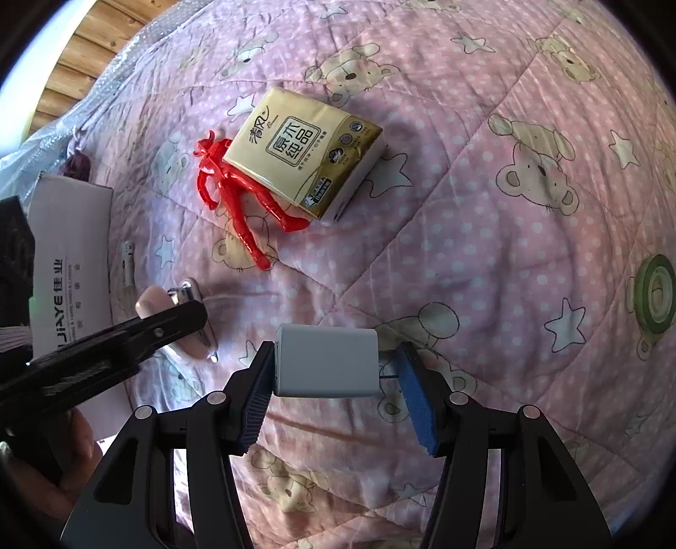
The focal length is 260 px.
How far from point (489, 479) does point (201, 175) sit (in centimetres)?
26.6

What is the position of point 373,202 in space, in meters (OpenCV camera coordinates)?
(0.019, -0.038, 0.125)

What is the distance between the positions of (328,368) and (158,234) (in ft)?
0.61

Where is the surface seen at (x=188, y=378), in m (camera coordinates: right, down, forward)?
(-0.114, 0.077, 0.170)

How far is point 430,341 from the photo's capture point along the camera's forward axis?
115mm

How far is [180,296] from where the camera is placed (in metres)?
0.16

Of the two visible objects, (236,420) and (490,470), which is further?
(490,470)

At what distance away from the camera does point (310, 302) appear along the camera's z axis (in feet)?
0.44

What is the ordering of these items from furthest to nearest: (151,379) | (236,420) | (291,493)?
(151,379) → (291,493) → (236,420)

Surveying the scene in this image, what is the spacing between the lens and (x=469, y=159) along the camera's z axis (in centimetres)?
10.8

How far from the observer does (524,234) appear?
0.327 ft

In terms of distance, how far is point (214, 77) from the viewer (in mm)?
175

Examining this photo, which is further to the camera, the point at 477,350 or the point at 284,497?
the point at 284,497

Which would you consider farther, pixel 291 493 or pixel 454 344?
pixel 291 493

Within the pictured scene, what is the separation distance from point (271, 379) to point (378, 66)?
187 millimetres

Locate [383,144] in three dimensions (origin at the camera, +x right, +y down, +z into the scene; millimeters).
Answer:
(25, -68, 118)

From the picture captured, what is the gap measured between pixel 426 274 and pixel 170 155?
235 millimetres

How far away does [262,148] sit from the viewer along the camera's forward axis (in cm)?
11.9

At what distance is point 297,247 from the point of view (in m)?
0.14

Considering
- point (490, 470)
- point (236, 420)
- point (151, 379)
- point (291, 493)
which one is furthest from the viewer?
point (151, 379)

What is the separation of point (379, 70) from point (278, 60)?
0.09 metres

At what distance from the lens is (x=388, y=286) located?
12.2 cm

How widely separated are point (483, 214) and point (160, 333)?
0.552 feet
